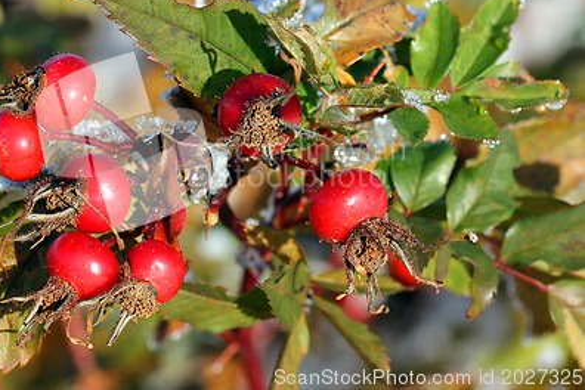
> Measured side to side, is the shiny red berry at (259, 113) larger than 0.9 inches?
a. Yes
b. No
b
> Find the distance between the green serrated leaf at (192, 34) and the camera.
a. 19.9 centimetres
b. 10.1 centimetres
a
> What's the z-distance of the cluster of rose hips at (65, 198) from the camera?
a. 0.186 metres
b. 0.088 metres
a
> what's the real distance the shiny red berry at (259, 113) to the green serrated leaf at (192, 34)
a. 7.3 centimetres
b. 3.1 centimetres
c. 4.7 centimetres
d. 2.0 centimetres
d
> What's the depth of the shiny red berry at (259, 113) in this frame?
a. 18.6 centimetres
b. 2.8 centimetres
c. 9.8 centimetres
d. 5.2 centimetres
a
